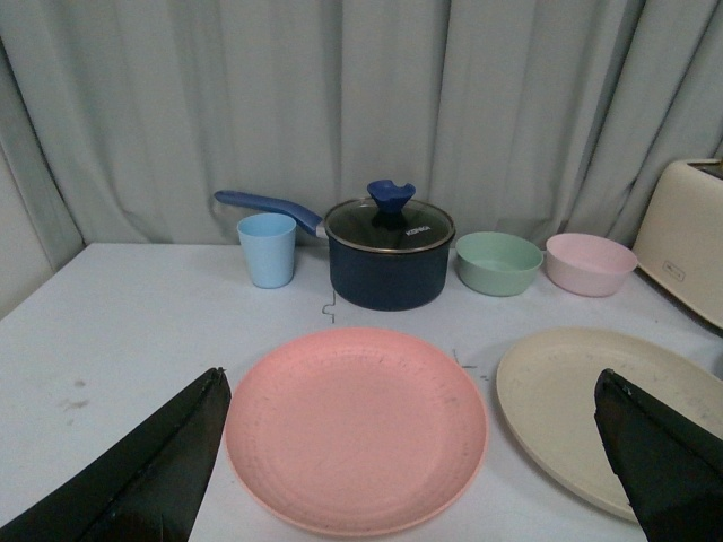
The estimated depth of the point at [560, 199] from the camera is 64.9 centimeters.
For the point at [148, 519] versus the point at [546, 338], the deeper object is the point at [546, 338].
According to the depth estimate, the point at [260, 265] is 58.9 centimeters from the camera.
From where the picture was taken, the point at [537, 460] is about 35.7 centimeters away.
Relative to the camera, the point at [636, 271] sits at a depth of 67.3 centimeters.
